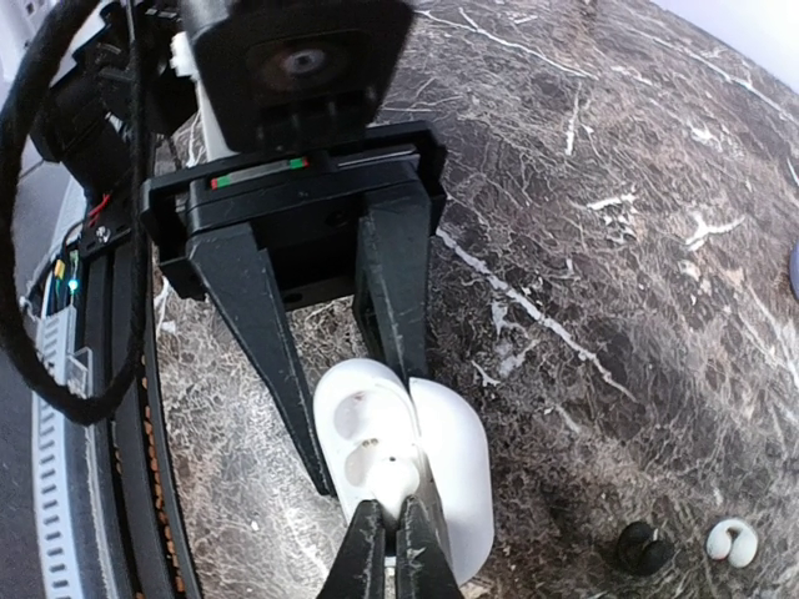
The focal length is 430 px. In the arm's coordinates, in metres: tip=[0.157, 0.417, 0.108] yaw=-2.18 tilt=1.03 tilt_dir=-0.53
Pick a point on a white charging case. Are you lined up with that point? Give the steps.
White charging case: at (452, 487)
Going straight down, the gripper lands at: (420, 531)
Error right in the picture ≈ 0.016 m
Error up in the picture ≈ 0.006 m
Picture right, in the arm's axes = (cos(yaw), sin(yaw)) = (cos(-2.18), sin(-2.18)) = (-0.572, -0.820)
Picture up, in the arm's axes = (-sin(yaw), cos(yaw)) = (0.820, -0.572)
Move = error right * picture right + error up * picture up = 0.016 * (-0.572, -0.820) + 0.006 * (0.820, -0.572) = (-0.004, -0.017) m
New position = tip + move = (0.157, 0.417) + (-0.004, -0.017) = (0.153, 0.400) m
Distance to move = sqrt((-0.004)^2 + (-0.017)^2) = 0.017 m
Lined up (within 0.02 m)? 0.017 < 0.02, so yes
